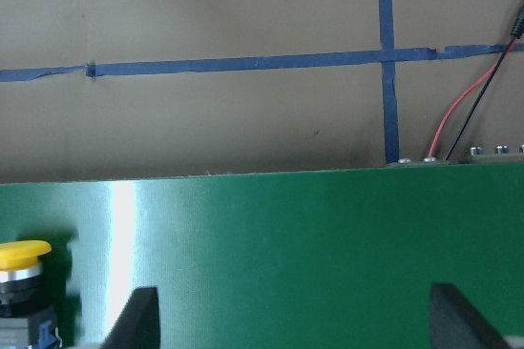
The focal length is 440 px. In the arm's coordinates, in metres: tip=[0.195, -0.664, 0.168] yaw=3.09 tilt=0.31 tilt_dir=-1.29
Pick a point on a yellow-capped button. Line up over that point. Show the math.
Yellow-capped button: pixel (20, 255)
Spot straight below the gripper: (298, 265)
Gap right in the image ≈ -0.165 m
Gap up in the image ≈ 0.009 m
Image right, in the arm's axes = (cos(yaw), sin(yaw)) = (cos(3.09), sin(3.09)) = (-0.999, 0.052)
Image up, in the arm's axes = (-sin(yaw), cos(yaw)) = (-0.052, -0.999)
Move = gap right × image right + gap up × image up = -0.165 × (-0.999, 0.052) + 0.009 × (-0.052, -0.999) = (0.164, -0.018) m
New position = tip + move = (0.195, -0.664) + (0.164, -0.018) = (0.359, -0.682) m
Distance to move = √(0.164² + (-0.018)²) = 0.165 m
Lined up before moving (within 0.02 m)? 0.165 ≥ 0.02, so no
